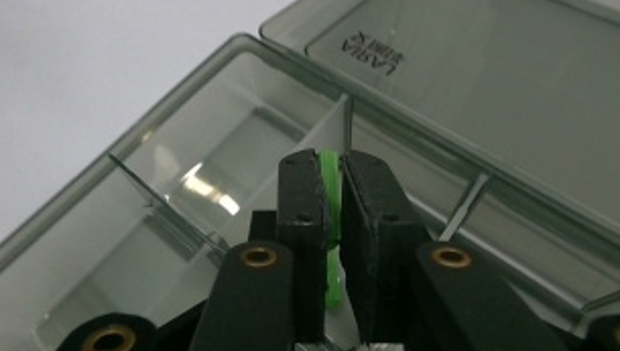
Input: Range to point <558, 285>? Tell me briefly.
Output: Roughly 150 mm from the viewpoint.
Input: Range to the smoky translucent plastic compartment box seen at <167, 222>? Tell me briefly.
Output: Roughly 169 mm from the viewpoint.
Input: Range to point <62, 112>? Tell me briefly.
Output: Roughly 199 mm from the viewpoint.
